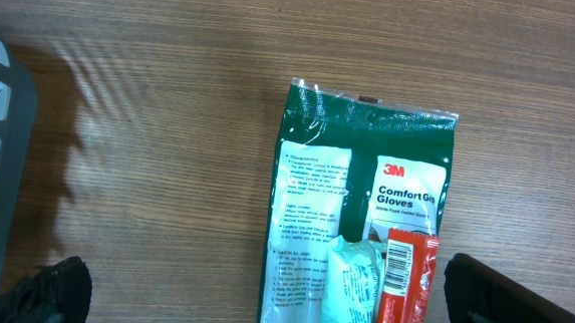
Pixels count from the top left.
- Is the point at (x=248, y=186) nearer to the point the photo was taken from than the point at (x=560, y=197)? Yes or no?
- yes
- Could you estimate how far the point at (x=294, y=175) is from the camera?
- 23.1 centimeters
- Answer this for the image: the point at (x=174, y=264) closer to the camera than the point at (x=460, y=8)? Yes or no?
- yes
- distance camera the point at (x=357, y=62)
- 25.9 centimeters
